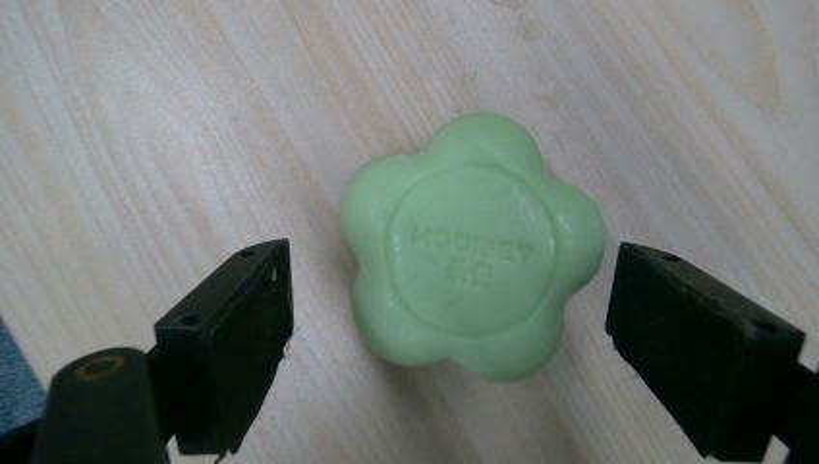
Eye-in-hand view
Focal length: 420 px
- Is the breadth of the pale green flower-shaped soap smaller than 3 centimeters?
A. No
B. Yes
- A. No
